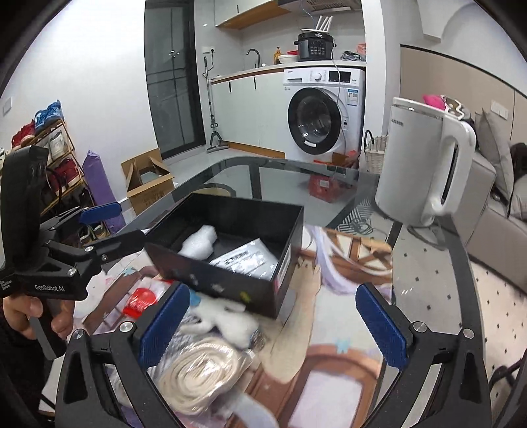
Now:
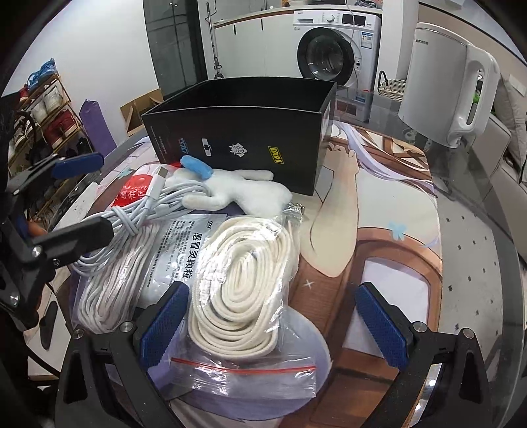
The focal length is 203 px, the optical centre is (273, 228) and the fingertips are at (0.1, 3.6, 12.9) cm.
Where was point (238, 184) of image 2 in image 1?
[218, 314]
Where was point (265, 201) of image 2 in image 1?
[237, 332]
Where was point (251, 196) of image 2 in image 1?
[227, 326]
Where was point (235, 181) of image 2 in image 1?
[217, 312]
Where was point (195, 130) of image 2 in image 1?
[184, 267]
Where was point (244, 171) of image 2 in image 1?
[225, 300]
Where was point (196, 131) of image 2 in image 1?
[185, 268]
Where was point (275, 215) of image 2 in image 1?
[244, 343]
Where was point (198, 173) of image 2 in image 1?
[189, 301]
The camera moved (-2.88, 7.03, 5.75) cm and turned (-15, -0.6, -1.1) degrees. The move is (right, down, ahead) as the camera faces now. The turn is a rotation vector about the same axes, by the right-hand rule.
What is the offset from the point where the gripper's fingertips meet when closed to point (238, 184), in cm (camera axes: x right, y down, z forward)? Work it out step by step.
Same point in image 1: (218, 314)
Lens distortion: too large to triangulate
Depth by eye ≈ 15.2 cm
Right of the camera = (x - centre x) · depth / focal length = (238 - 273) · 15.2 / 203 = -2.6 cm
Down from the camera = (y - centre y) · depth / focal length = (184 - 228) · 15.2 / 203 = -3.3 cm
From the fingertips = (right, down, depth) - fingertips = (-2.6, -3.3, 15.2) - (0.1, 3.6, 12.9) = (-2.7, -6.9, 2.3) cm
Between the fingers? no
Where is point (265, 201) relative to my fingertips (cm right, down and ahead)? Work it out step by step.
Same point in image 1: (237, 332)
Lens distortion: too large to triangulate
Depth by eye ≈ 13.9 cm
Right of the camera = (x - centre x) · depth / focal length = (265 - 273) · 13.9 / 203 = -0.5 cm
Down from the camera = (y - centre y) · depth / focal length = (201 - 228) · 13.9 / 203 = -1.8 cm
From the fingertips = (right, down, depth) - fingertips = (-0.5, -1.8, 13.9) - (0.1, 3.6, 12.9) = (-0.6, -5.4, 1.0) cm
Between the fingers? no
